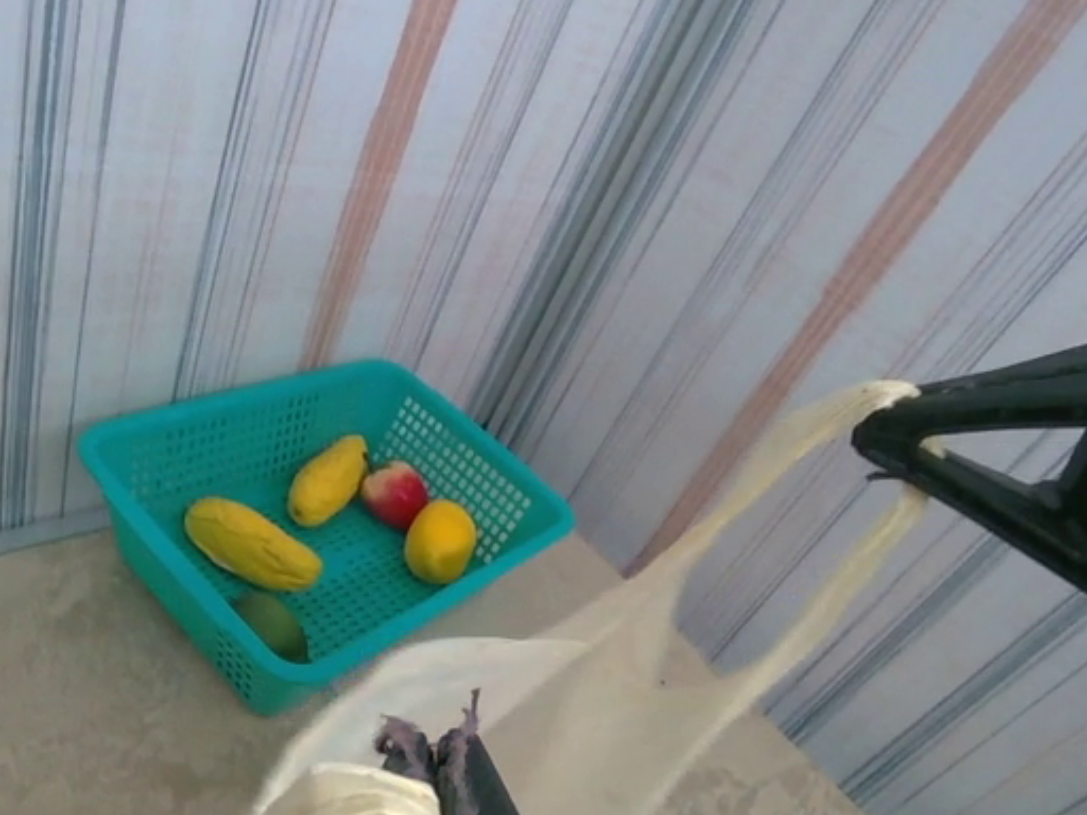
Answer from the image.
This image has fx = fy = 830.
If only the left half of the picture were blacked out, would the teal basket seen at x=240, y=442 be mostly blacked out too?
yes
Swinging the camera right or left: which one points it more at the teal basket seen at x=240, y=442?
left
